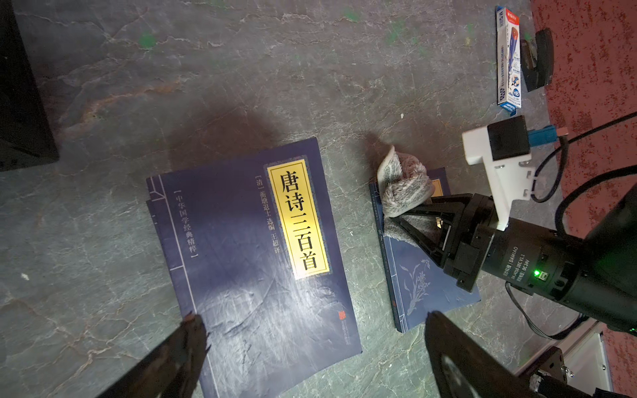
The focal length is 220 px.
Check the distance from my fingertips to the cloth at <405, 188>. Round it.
19 cm

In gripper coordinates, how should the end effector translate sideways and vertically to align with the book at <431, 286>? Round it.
right 16 cm and down 15 cm

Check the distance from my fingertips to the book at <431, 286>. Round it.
27 cm

